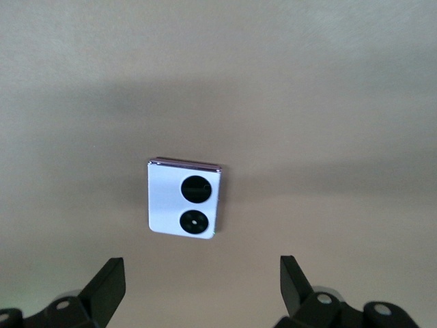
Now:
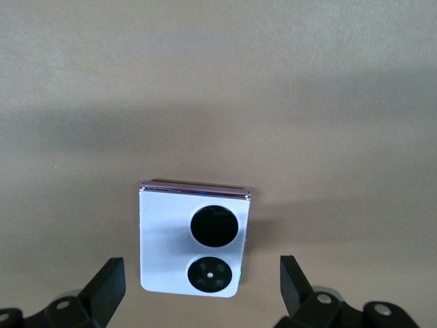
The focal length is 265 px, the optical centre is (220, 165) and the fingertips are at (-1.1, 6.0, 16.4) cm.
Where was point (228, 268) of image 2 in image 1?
[206, 218]
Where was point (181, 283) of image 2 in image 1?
[175, 226]
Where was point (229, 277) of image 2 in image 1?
[207, 224]
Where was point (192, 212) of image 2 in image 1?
[181, 179]
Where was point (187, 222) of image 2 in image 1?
[179, 186]
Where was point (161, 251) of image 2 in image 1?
[162, 204]
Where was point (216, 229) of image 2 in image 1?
[197, 192]
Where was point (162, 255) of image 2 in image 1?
[162, 207]
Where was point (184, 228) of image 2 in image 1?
[176, 190]
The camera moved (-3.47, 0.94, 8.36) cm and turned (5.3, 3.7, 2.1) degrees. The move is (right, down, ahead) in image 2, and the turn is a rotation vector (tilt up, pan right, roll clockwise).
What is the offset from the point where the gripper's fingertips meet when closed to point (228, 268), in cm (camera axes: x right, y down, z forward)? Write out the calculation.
Same point in image 1: (206, 218)
Lens distortion: small
Corrected for the turn = (206, 218) rotated by (-5.3, -3.7, -2.1) degrees = (191, 245)
Parallax in x = 191 - 228 = -37 px
Pixels from centre = 191 - 220 = -29 px
Depth = (focal length * move right - pixels from centre * move ahead) / parallax = (265 * (-3.47) - (-29) * 8.36) / (-37) = (-919.55 - (-242.44)) / (-37) = -677.11 / (-37) = 18.3 cm
Right of the camera = (x - centre x) * depth / focal length = (228 - 220) * 18.3 / 265 = 0.6 cm
Down from the camera = (y - centre y) * depth / focal length = (268 - 165) * 18.3 / 265 = 7.1 cm
From the fingertips = (right, down, depth) - fingertips = (0.6, 7.1, 18.3) - (-1.1, 6.0, 16.4) = (1.7, 1.1, 1.9) cm
Would closing now pinch that exact spot? no
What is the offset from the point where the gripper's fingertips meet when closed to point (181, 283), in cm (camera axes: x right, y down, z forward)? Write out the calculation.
Same point in image 1: (175, 226)
Lens distortion: small
Corrected for the turn = (175, 226) rotated by (-5.3, -3.7, -2.1) degrees = (159, 255)
Parallax in y = 255 - 283 = -28 px
Pixels from centre = 255 - 165 = 90 px
Depth = (focal length * move down - pixels from centre * move ahead) / parallax = (265 * 0.94 - 90 * 8.36) / (-28) = (249.1 - 752.4) / (-28) = -503.3 / (-28) = 18.0 cm
Right of the camera = (x - centre x) * depth / focal length = (181 - 220) * 18.0 / 265 = -2.6 cm
Down from the camera = (y - centre y) * depth / focal length = (283 - 165) * 18.0 / 265 = 8.0 cm
From the fingertips = (right, down, depth) - fingertips = (-2.6, 8.0, 18.0) - (-1.1, 6.0, 16.4) = (-1.5, 2.0, 1.6) cm
Would closing now pinch that exact spot? no
